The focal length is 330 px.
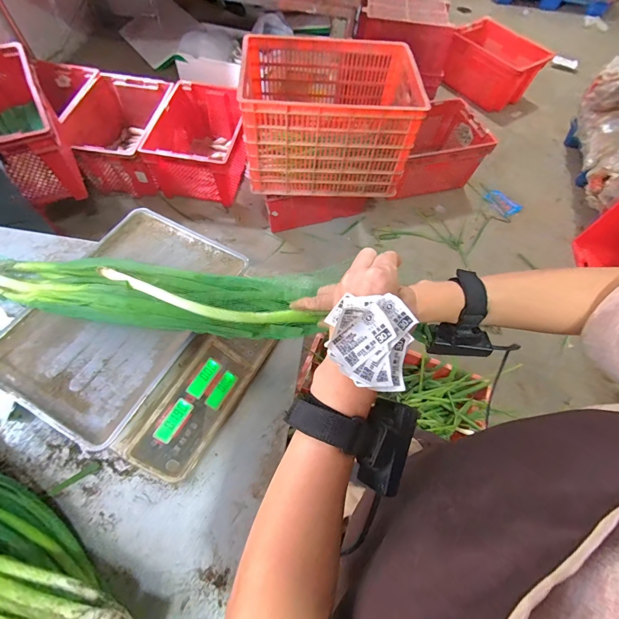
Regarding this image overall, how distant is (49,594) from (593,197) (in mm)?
2565

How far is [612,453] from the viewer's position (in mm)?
204

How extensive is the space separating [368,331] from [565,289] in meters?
0.24

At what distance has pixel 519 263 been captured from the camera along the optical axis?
1.82 metres

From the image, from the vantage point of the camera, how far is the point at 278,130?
48.52 inches

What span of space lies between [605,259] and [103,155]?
2906 millimetres

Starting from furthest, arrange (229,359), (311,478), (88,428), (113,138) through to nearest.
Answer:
(113,138)
(229,359)
(88,428)
(311,478)

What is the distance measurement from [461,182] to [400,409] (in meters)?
2.17

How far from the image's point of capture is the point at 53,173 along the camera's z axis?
1.33m

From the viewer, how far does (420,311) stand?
0.37m

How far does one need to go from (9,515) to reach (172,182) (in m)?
1.75

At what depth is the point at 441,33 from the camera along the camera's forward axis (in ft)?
6.83

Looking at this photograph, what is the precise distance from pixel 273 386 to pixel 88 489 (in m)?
0.31

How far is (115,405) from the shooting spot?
1.423ft

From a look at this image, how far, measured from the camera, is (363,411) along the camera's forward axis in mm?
242

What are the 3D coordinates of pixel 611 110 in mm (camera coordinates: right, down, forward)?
(1782, -1179, 1921)

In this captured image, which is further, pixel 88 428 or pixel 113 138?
pixel 113 138

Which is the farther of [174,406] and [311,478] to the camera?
[174,406]

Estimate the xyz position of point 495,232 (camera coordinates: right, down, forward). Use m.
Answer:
(1.107, -0.458, 1.938)

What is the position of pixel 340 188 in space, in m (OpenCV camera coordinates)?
(0.141, -0.551, 1.480)

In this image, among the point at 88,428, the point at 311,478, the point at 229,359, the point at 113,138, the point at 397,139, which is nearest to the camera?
the point at 311,478

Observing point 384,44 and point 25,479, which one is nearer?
point 25,479

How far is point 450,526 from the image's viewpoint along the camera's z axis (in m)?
0.21
